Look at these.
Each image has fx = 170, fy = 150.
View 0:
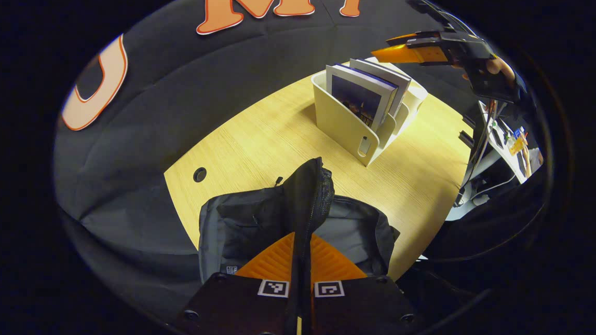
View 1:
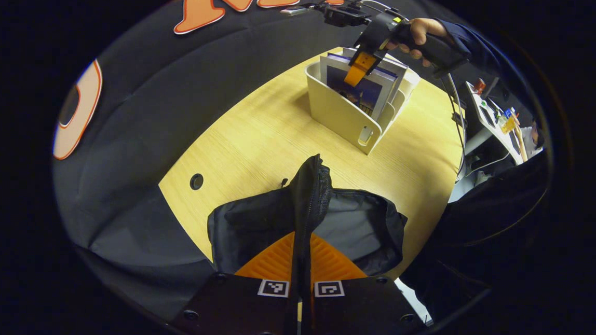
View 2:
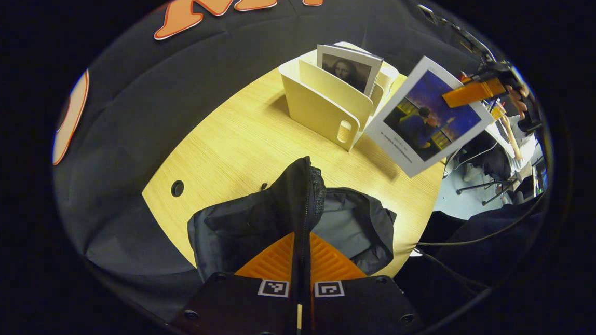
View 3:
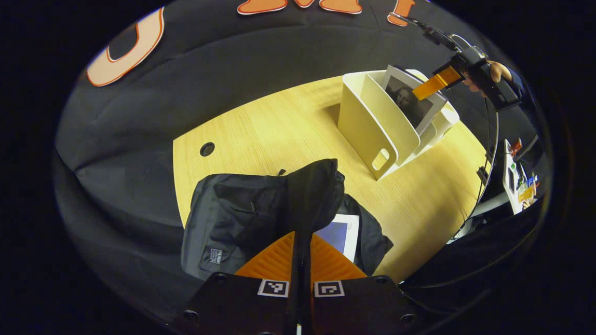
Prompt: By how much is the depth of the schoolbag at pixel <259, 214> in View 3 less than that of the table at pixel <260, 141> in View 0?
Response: 19.2 cm.

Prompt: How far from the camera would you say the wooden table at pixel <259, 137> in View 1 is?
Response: Approximately 48.3 cm.

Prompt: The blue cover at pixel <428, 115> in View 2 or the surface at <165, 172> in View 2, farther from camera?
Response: The surface at <165, 172> in View 2.

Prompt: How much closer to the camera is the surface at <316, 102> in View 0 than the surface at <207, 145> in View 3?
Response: 7.3 cm.

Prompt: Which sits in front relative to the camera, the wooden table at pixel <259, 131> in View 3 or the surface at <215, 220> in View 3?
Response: The surface at <215, 220> in View 3.

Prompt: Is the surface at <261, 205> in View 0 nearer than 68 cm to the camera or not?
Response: Yes.

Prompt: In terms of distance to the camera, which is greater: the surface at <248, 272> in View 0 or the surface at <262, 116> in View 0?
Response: The surface at <262, 116> in View 0.

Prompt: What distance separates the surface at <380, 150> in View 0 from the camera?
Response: Approximately 45.0 cm.

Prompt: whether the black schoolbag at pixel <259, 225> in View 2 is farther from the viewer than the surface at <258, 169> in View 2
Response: No.

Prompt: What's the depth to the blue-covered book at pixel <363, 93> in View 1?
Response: Approximately 29.5 cm.

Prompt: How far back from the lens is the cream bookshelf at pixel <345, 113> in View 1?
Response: Approximately 35.5 cm.

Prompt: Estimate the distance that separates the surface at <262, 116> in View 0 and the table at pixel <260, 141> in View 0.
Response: Approximately 13.1 cm.

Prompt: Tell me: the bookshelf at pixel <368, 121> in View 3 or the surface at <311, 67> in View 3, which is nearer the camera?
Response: The bookshelf at pixel <368, 121> in View 3.

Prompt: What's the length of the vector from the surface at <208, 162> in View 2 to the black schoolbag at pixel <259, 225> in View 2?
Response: Approximately 27.0 cm.

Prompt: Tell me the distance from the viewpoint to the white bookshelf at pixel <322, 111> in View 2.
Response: Approximately 35.4 cm.

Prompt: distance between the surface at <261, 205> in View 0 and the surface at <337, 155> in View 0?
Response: Approximately 25.7 cm.

